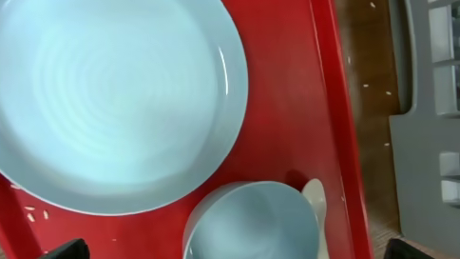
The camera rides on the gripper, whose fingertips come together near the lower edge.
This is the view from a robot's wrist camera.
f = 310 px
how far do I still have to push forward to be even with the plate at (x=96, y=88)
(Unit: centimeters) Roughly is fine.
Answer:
14 centimeters.
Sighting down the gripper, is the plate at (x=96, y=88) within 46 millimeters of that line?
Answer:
No.
